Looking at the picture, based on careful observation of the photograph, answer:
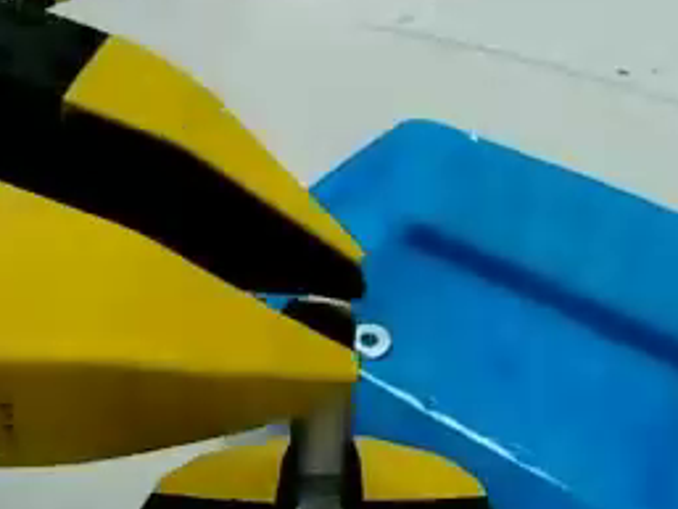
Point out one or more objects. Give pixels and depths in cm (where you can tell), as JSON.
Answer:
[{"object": "tweezers", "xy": [315, 415]}, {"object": "washer", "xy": [375, 341], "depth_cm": 21.0}, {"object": "container", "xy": [600, 291], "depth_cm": 20.9}]

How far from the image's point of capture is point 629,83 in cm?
36.5

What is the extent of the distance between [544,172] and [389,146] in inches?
2.52

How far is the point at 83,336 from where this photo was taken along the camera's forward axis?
0.155 ft

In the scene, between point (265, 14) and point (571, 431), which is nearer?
point (571, 431)

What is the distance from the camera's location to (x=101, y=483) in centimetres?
16.9

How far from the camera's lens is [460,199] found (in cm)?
23.4

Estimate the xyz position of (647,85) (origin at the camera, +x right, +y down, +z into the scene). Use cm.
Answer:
(23.7, -11.9, 36.2)

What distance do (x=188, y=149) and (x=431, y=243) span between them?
0.187 meters

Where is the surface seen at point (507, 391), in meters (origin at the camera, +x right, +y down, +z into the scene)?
(0.060, 0.050, 0.190)

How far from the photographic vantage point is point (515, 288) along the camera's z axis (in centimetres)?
22.3

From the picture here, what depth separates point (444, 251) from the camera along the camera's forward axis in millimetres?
241

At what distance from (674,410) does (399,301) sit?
0.118 m

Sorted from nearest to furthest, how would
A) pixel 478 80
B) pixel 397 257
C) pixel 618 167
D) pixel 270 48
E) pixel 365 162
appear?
pixel 365 162 → pixel 397 257 → pixel 618 167 → pixel 478 80 → pixel 270 48

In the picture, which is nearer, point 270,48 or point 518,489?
point 518,489

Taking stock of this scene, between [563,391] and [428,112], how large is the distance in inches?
8.38

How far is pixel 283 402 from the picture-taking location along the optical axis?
69 millimetres

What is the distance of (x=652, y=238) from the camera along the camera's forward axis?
7.30 inches
